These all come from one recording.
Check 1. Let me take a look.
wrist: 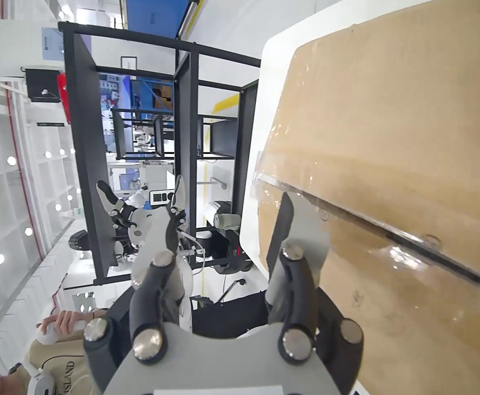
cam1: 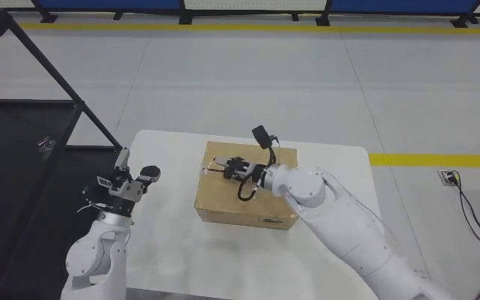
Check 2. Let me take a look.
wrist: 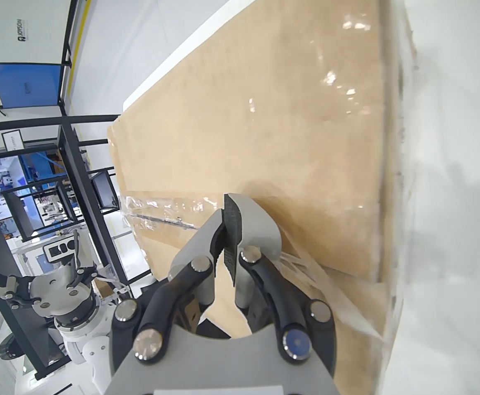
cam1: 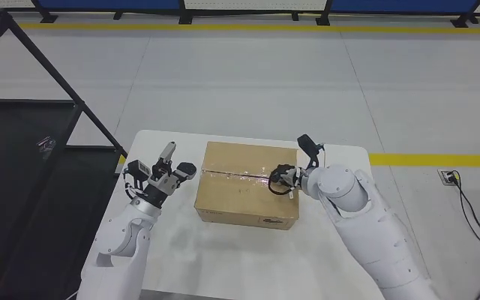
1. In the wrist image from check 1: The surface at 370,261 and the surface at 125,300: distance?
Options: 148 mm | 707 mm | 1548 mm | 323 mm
148 mm
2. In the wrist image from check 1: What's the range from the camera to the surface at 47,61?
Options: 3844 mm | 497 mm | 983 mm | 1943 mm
1943 mm
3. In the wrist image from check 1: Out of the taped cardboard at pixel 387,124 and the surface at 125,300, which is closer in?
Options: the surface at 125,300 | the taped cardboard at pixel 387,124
the surface at 125,300
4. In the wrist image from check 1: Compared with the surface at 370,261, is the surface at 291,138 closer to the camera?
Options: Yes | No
No
